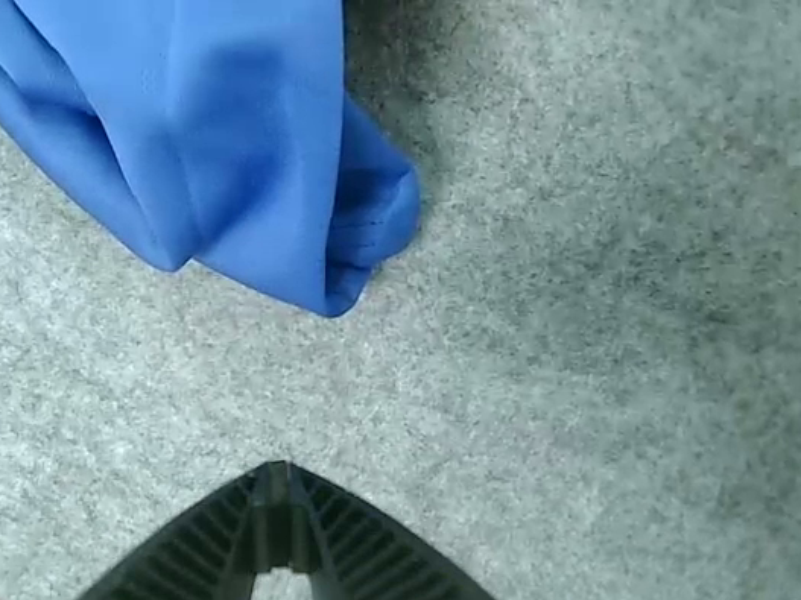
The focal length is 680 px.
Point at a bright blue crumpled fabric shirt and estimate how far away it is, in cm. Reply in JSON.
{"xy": [210, 135], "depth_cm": 16.9}
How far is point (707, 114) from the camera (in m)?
0.21
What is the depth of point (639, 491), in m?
0.24
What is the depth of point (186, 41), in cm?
15.4
